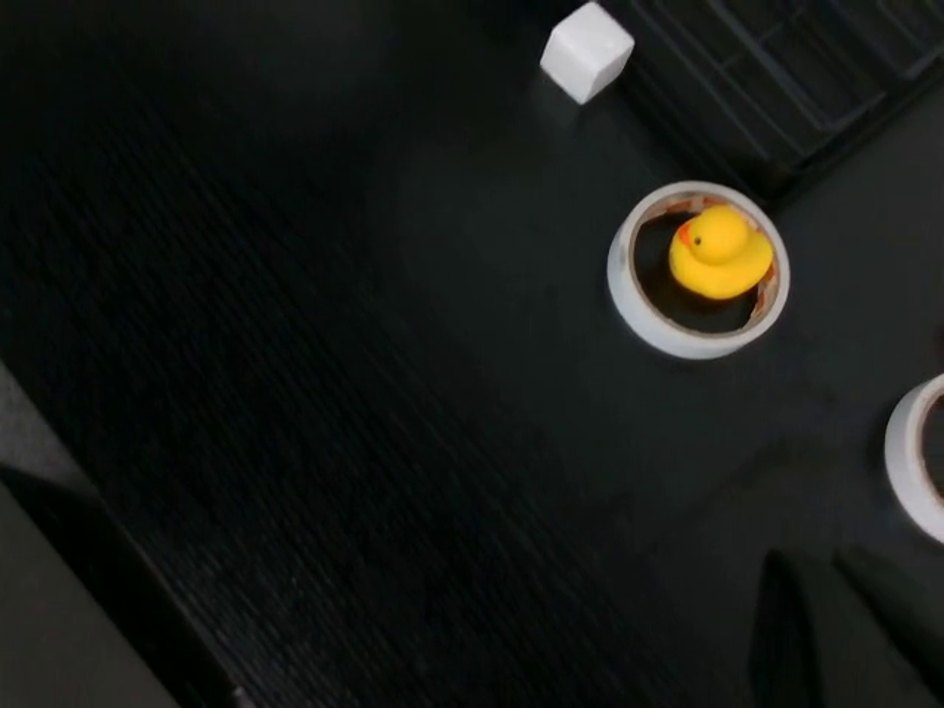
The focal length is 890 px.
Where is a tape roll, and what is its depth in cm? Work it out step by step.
Location: (667, 335)
Opposite edges: (641, 202), (754, 338)
Span in pixels = sqrt((754 - 641)**2 + (338 - 202)**2) = 177 px
True span ~ 9.1 cm
Distance = focal length * true span / span in pixels = 890 * 9.1 / 177 = 45.8 cm
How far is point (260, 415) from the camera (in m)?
0.422
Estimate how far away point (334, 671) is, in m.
0.398
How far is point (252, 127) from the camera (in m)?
0.460
